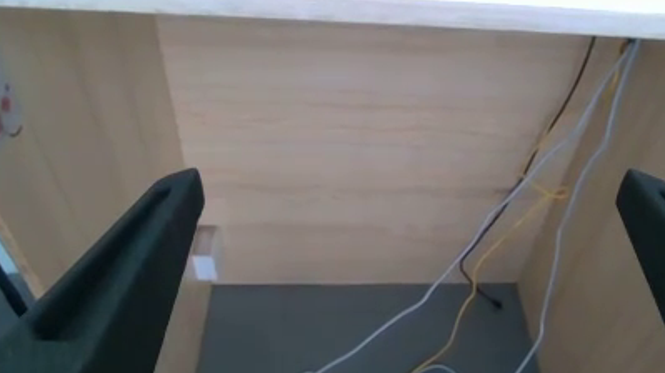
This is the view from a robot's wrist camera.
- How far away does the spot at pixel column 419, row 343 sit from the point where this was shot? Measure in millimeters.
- Approx. 1253 millimeters
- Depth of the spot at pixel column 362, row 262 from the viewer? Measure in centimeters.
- Approx. 130.5 centimeters
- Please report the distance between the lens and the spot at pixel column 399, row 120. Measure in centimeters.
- Approx. 101.8 centimeters
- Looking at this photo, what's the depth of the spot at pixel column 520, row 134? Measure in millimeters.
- Approx. 1041 millimeters
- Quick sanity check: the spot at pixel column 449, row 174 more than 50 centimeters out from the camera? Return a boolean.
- True
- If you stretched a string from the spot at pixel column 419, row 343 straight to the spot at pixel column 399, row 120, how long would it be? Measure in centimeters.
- Approx. 54.6 centimeters
